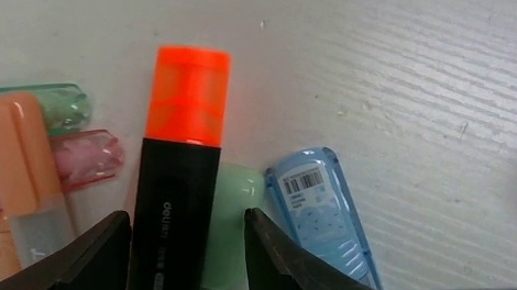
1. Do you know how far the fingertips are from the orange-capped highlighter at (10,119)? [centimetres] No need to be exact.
8 centimetres.
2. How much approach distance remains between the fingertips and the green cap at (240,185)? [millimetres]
Estimated 14 millimetres.
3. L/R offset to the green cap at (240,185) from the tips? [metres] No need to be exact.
About 0.02 metres to the right.
